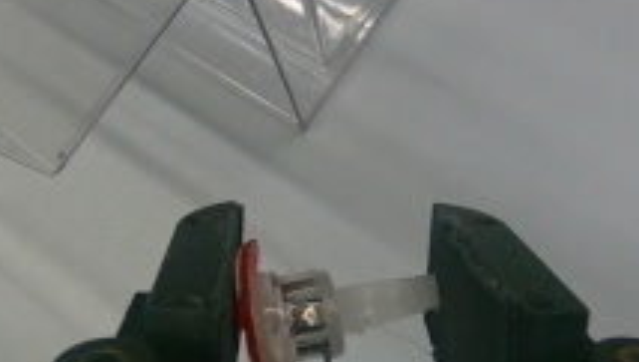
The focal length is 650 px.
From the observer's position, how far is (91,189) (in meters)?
0.272

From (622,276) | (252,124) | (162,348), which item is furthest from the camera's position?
(252,124)

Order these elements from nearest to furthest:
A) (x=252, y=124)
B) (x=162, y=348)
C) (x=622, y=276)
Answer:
(x=162, y=348), (x=622, y=276), (x=252, y=124)

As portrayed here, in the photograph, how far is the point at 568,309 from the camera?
75 mm

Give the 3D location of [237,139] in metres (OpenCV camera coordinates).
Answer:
(-0.035, -0.017, 0.269)

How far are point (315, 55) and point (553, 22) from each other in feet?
0.310

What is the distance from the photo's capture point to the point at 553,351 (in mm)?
75

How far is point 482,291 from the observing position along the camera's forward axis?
0.084 meters

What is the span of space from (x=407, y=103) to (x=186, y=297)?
19.6cm

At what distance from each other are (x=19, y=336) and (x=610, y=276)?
231mm

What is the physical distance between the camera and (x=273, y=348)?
0.091 meters

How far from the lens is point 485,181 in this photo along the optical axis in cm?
25.1

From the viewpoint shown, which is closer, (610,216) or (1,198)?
(610,216)

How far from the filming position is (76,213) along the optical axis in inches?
10.61

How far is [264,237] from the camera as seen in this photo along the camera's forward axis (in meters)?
0.257

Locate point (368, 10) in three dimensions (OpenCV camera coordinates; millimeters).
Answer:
(20, -70, 275)

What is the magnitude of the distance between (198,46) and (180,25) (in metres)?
0.014

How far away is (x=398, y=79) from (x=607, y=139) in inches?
3.20

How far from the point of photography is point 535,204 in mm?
247

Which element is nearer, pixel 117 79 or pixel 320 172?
pixel 320 172

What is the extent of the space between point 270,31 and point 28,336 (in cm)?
16.3

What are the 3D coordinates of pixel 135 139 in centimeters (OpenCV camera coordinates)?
(-7.9, -1.8, 27.5)

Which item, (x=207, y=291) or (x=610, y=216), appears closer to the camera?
(x=207, y=291)
